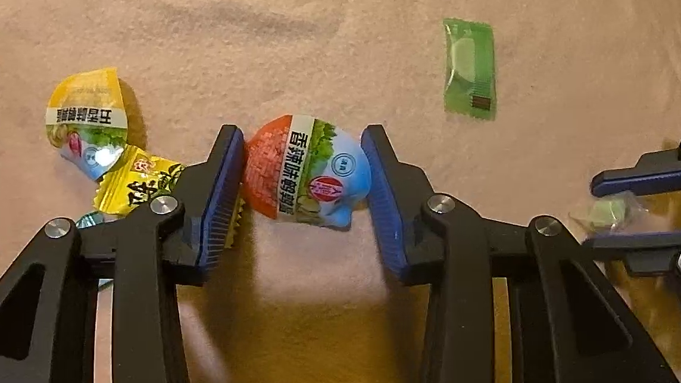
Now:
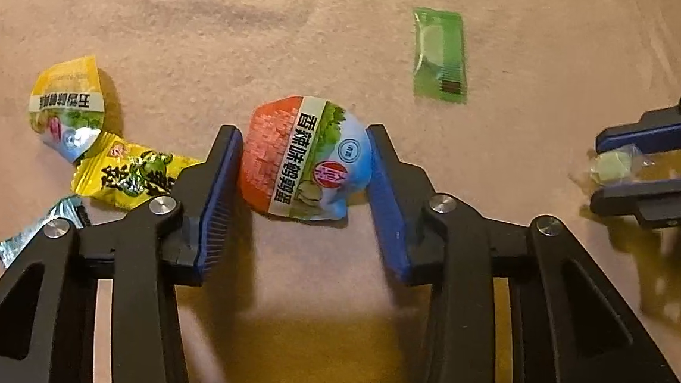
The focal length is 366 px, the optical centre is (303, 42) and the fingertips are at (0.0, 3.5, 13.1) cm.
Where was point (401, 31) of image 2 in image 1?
[432, 44]
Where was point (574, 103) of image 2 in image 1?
[595, 120]
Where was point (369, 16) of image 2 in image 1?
[401, 27]
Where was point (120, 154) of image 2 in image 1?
[146, 169]
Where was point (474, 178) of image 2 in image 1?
[499, 198]
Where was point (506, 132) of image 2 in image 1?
[532, 150]
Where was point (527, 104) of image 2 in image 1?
[552, 121]
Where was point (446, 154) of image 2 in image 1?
[474, 173]
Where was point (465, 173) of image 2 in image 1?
[491, 192]
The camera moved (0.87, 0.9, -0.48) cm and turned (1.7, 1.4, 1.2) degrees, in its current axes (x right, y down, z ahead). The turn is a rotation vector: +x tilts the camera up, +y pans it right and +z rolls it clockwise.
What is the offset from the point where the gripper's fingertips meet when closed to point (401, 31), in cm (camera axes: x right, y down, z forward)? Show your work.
Same point in image 1: (432, 44)
Lens distortion: too large to triangulate
Estimated depth: about 15.6 cm
Right of the camera = (x - centre x) * depth / focal length = (401 - 303) * 15.6 / 366 = 4.2 cm
Down from the camera = (y - centre y) * depth / focal length = (31 - 42) * 15.6 / 366 = -0.5 cm
Offset = (right, down, depth) - fingertips = (4.2, -0.5, 15.6) - (0.0, 3.5, 13.1) = (4.2, -4.0, 2.5) cm
Between the fingers? no
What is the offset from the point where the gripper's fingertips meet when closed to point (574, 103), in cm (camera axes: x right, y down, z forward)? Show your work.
Same point in image 1: (595, 120)
Lens distortion: too large to triangulate
Estimated depth: about 13.8 cm
Right of the camera: about 12.9 cm
Down from the camera: about 2.9 cm
Offset = (right, down, depth) - fingertips = (12.9, 2.9, 13.8) - (0.0, 3.5, 13.1) = (12.9, -0.6, 0.7) cm
Between the fingers? no
